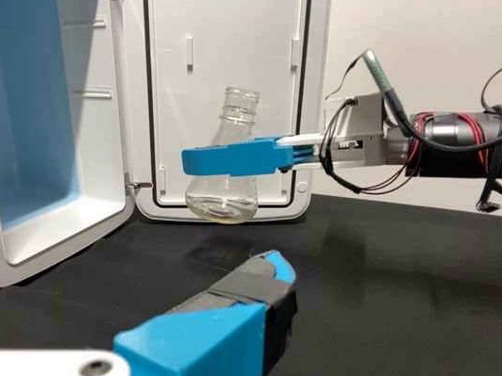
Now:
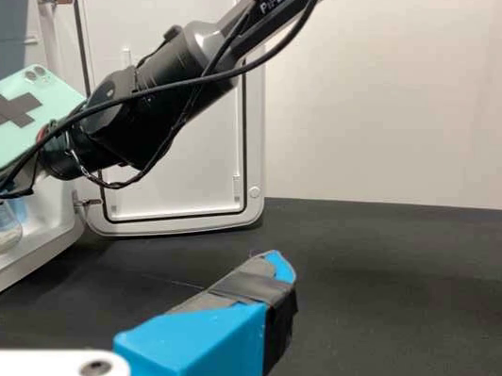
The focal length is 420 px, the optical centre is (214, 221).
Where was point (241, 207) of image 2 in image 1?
[287, 201]
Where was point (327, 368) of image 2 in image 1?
[375, 366]
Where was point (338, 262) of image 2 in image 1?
[385, 263]
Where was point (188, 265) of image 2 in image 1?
[233, 253]
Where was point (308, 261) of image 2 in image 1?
[354, 260]
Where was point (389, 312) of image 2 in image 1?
[438, 317]
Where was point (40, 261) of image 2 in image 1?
[92, 238]
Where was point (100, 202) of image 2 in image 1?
[150, 185]
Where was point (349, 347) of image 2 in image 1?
[397, 347]
